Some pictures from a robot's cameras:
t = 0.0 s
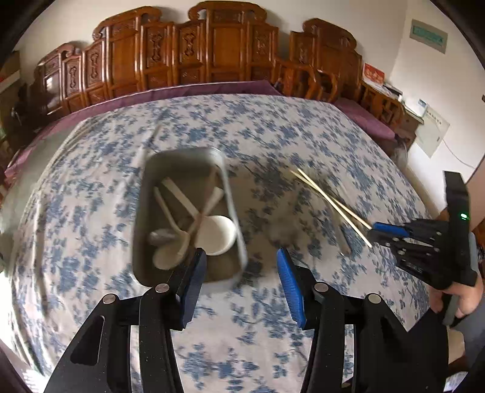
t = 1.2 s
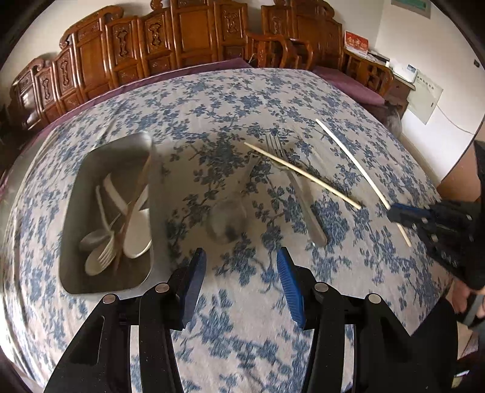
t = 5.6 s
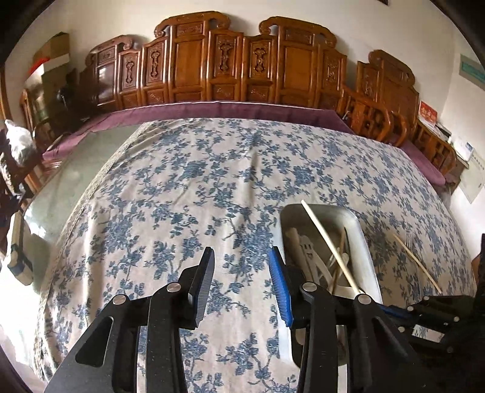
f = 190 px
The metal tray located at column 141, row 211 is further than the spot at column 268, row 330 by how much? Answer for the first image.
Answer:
3.4 centimeters
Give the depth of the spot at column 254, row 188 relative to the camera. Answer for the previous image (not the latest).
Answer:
23.7 centimeters
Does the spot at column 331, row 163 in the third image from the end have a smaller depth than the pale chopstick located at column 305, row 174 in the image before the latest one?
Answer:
Nope
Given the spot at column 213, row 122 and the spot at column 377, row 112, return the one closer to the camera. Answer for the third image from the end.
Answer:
The spot at column 213, row 122
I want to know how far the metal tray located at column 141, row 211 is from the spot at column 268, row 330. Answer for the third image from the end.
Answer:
21.4 centimeters
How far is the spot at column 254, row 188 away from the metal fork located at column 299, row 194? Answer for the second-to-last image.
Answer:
5.9 centimeters
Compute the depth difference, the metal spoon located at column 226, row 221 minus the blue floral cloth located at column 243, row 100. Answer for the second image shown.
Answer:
-16.4 centimeters
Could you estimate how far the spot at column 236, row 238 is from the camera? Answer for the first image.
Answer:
21.8 centimeters
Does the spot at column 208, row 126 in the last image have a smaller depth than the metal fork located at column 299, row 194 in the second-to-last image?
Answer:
Nope
